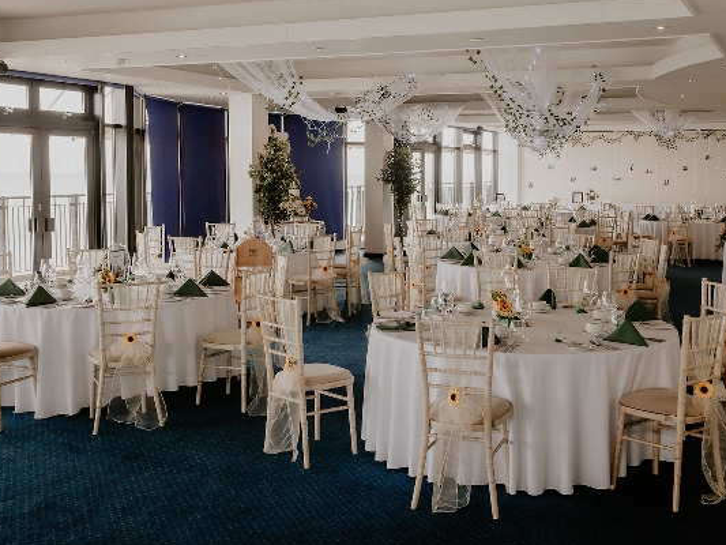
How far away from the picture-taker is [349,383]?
557 cm

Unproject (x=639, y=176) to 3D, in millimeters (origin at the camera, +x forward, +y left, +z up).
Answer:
(25764, -8185, 2844)

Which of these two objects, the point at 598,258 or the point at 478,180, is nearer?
the point at 598,258

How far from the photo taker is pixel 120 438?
19.6 ft

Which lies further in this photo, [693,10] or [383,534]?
[693,10]

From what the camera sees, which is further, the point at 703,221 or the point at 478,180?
the point at 478,180

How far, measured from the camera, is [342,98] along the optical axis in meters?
16.1

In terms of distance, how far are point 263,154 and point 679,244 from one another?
8.86 metres

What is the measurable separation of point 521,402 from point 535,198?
76.1 feet

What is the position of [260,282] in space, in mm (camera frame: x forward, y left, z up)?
(6461, 766, -77)

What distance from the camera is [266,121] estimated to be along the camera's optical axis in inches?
570

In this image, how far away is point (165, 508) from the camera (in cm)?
472

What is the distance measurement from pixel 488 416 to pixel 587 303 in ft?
7.82

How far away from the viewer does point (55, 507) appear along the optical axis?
15.5 ft

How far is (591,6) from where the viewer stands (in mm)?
7250

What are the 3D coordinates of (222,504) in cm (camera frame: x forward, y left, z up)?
(478, 78, -129)

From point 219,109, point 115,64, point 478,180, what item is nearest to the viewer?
point 115,64

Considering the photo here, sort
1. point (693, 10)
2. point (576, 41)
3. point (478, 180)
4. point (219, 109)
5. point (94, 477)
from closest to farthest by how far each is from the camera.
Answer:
point (94, 477) < point (693, 10) < point (576, 41) < point (219, 109) < point (478, 180)

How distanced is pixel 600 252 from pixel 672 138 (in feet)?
45.0

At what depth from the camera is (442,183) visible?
77.7 feet

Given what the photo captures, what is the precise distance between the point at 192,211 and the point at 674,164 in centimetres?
1555

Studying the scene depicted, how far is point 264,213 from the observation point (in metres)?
14.2

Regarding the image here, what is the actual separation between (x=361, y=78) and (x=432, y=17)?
624 centimetres
